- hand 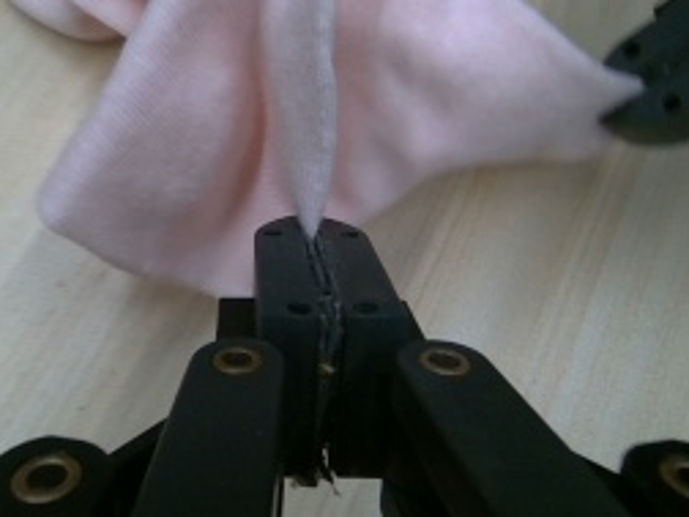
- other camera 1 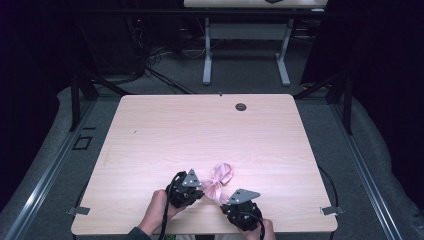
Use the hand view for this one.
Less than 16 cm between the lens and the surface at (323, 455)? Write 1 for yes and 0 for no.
1
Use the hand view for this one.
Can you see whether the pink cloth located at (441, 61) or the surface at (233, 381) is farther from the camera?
The farther one is the pink cloth located at (441, 61).
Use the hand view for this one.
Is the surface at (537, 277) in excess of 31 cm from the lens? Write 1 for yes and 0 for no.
0
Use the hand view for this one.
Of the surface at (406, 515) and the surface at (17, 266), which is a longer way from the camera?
The surface at (17, 266) is more distant.
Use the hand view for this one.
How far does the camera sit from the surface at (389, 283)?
I'd estimate 8.7 cm.
